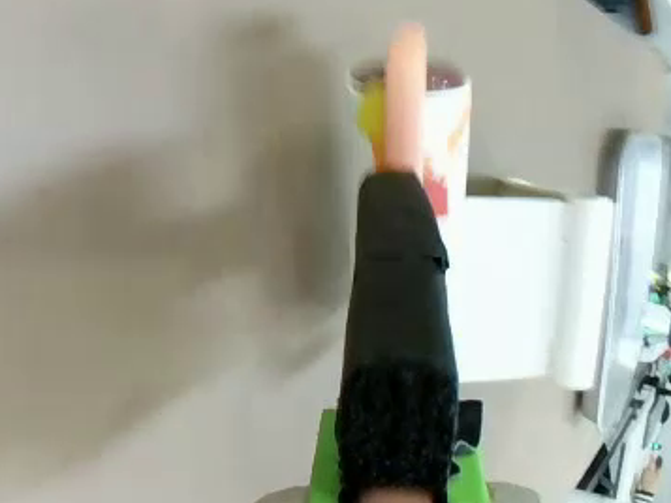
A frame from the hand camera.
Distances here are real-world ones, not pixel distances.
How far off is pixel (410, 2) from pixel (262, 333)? 172 mm.
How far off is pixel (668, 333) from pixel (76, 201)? 2281 mm.
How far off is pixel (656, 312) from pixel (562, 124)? 1822 mm.
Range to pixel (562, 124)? 548 mm.
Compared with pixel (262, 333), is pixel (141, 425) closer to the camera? Yes.
